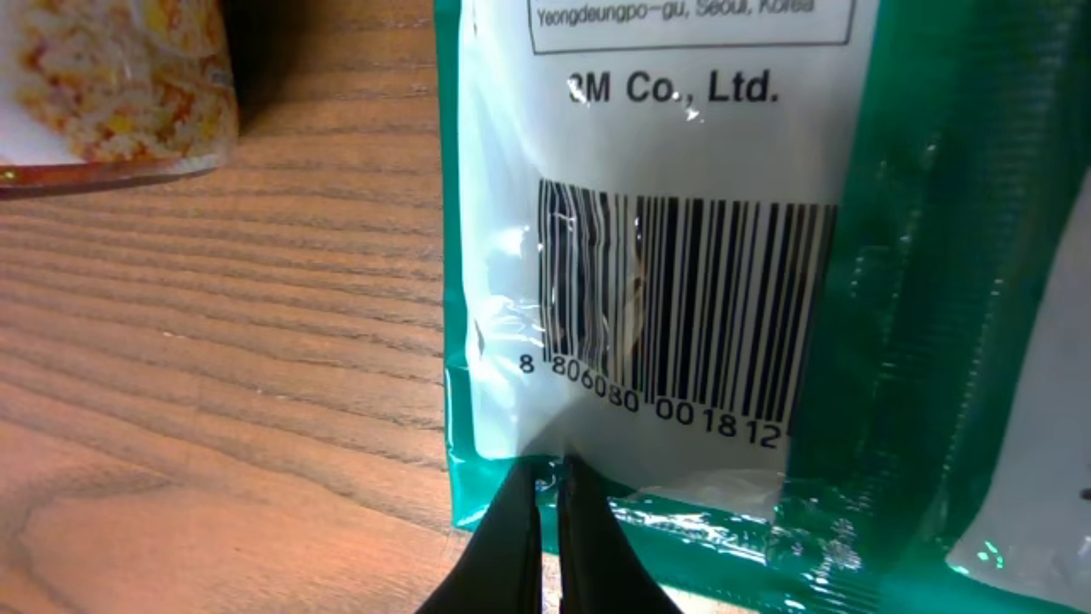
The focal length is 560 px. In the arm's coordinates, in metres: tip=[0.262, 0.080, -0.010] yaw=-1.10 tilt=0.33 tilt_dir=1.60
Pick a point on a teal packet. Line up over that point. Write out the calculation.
Teal packet: pixel (767, 212)
Spot straight below the gripper: (547, 491)
Gap right in the picture ~ 0.030 m
Gap up in the picture ~ 0.053 m
Picture right, in the arm's axes = (cos(yaw), sin(yaw)) = (cos(-1.10), sin(-1.10)) = (0.454, -0.891)
Picture up, in the arm's axes = (-sin(yaw), cos(yaw)) = (0.891, 0.454)
Move = gap right * picture right + gap up * picture up = 0.030 * (0.454, -0.891) + 0.053 * (0.891, 0.454) = (0.061, -0.003) m
New position = tip + move = (0.262, 0.080) + (0.061, -0.003) = (0.323, 0.077) m
Distance to move = sqrt(0.061**2 + (-0.003)**2) = 0.061 m
Already lined up (within 0.02 m)? 0.061 >= 0.02, so no
